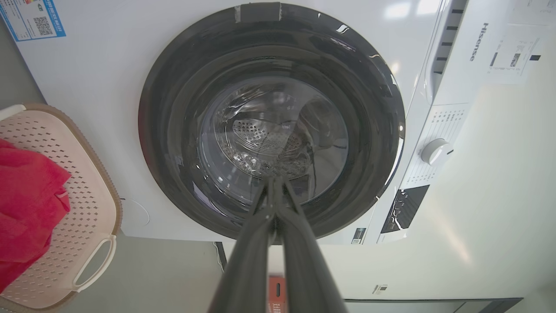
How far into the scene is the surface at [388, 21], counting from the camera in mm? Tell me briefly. Along the camera's viewing axis, the surface at [388, 21] is 351 mm out.
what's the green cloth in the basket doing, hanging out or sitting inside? The cloth is red, not green, and it's sitting inside the basket.
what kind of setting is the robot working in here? It looks like an indoor laundry spot, right in front of a front-loading appliance.
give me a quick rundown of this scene A white front-loading washer with a dark round door fills most of the view, with its control panel and dial on the right. A pinkish-beige perforated basket holding red fabric sits at the left. The gripper reaches in from the bottom edge.
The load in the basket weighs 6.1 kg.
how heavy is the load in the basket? The load weighs 6.1 kg.
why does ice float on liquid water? Water expands as it freezes, so ice is less dense than the liquid.
